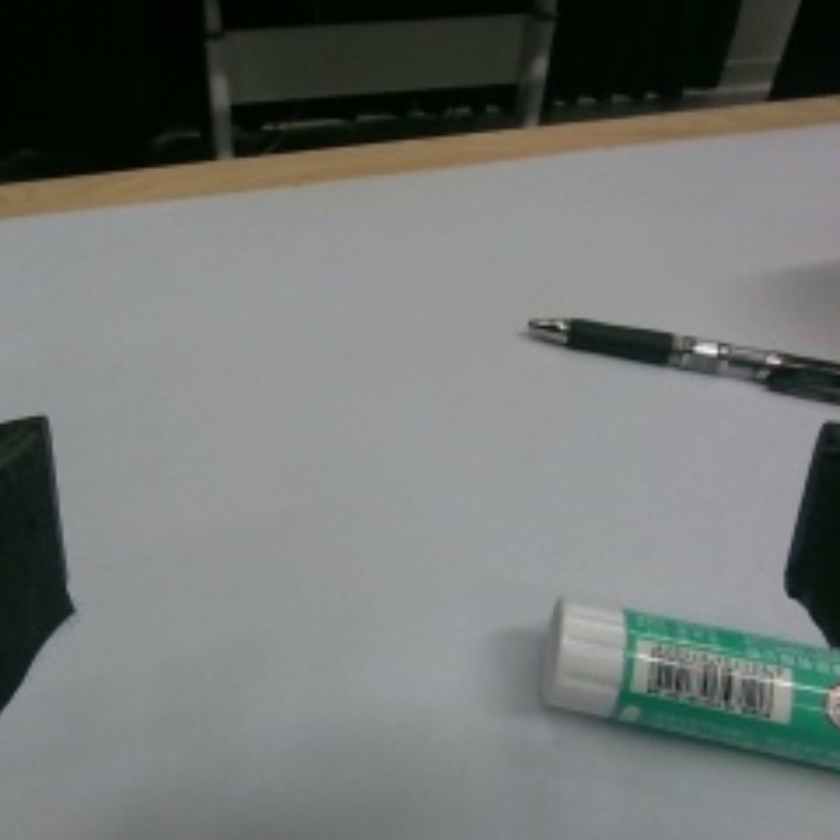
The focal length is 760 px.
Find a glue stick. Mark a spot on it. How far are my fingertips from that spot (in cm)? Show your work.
Where the fingertips would meet: at (418, 471), depth ≈ 11.4 cm
Glue stick: at (726, 687), depth ≈ 16.3 cm
Ahead = object depth - fingertip depth = 16.3 - 11.4 = 4.9 cm
Right of the fingertips ≈ 7.1 cm
Down from the fingertips ≈ 5.0 cm
Total distance = sqrt(ahead^2 + right^2 + down^2) = sqrt(4.9^2 + 7.1^2 + 5.0^2) = 10.0 cm
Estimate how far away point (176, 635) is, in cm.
19.6
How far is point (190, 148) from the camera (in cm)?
179.0
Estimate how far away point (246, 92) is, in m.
1.700
